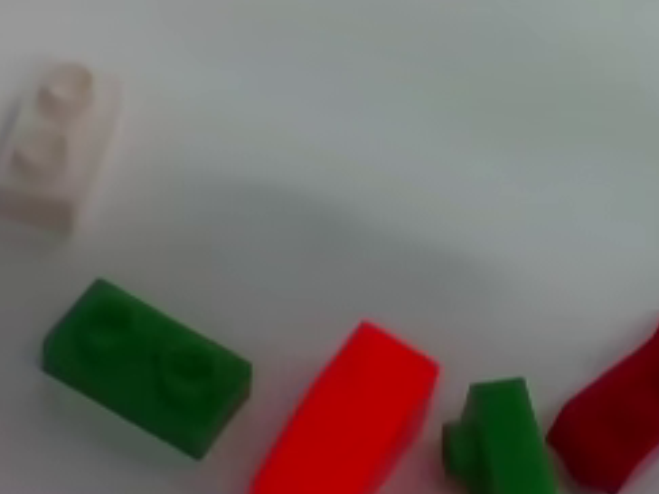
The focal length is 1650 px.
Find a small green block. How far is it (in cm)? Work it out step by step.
Position in the image: (180, 386)
Edge pixels: (63, 320), (231, 415)
Size in the image = √((231 - 63)² + (415 - 320)²) = 193 px
True size ≈ 3.2 cm
Distance from the camera = focal length · true size / size in the image = 1650 · 3.2 / 193 = 27.4 cm
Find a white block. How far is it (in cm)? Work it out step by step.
Position in the image: (52, 147)
Edge pixels: (23, 220), (86, 67)
Size in the image = √((86 - 23)² + (220 - 67)²) = 165 px
True size ≈ 3.1 cm
Distance from the camera = focal length · true size / size in the image = 1650 · 3.1 / 165 = 31.0 cm
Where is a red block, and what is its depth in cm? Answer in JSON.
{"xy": [644, 400], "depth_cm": 27.8}
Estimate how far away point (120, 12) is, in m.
0.329
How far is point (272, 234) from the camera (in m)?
0.300
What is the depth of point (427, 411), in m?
0.275
